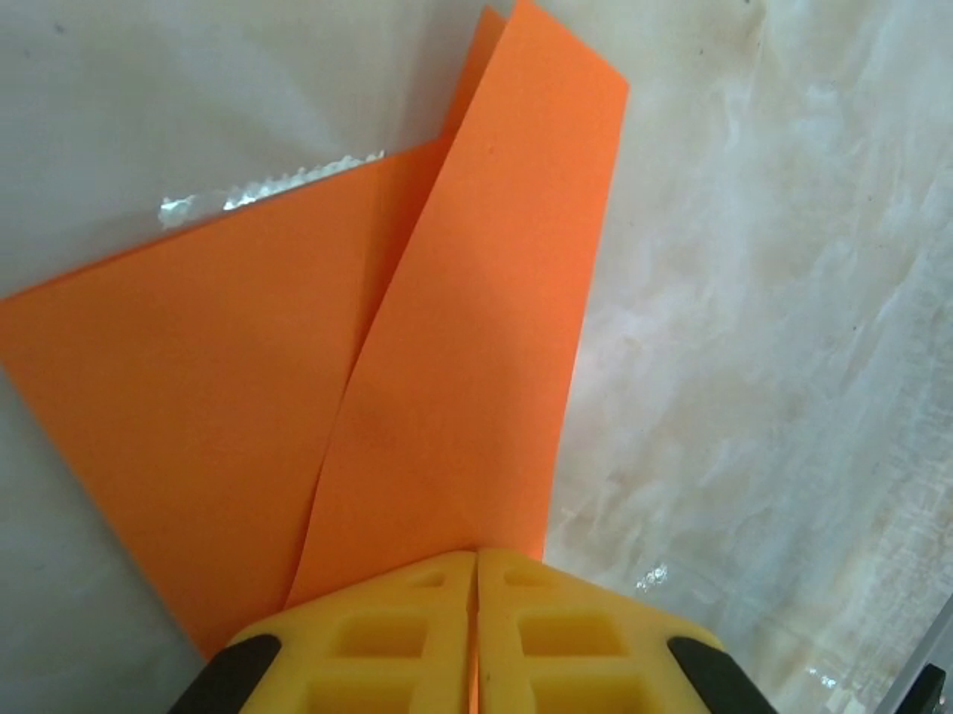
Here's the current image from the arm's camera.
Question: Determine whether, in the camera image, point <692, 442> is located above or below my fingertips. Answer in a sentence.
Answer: In the camera image, point <692, 442> is above the fingertips.

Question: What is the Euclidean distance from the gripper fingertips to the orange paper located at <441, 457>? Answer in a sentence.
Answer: From the end effector fingertips to the orange paper located at <441, 457> it is 26 mm.

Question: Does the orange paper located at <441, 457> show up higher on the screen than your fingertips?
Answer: Yes.

